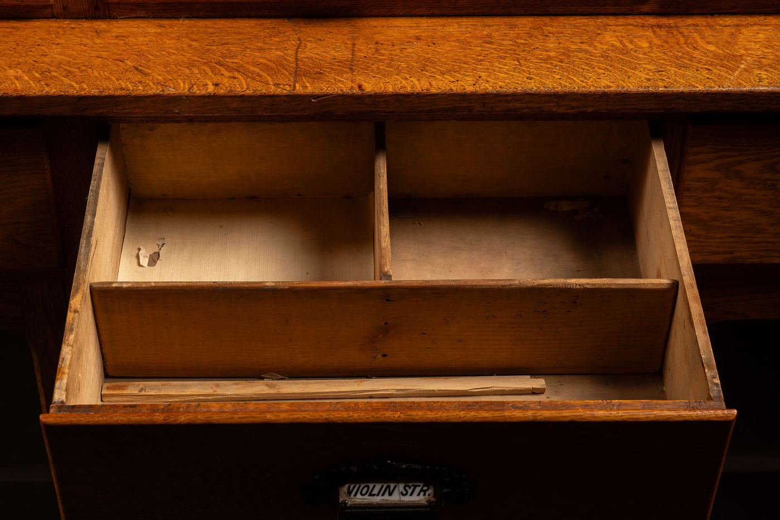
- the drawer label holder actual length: 10cm
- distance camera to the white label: 63cm
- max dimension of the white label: 6cm
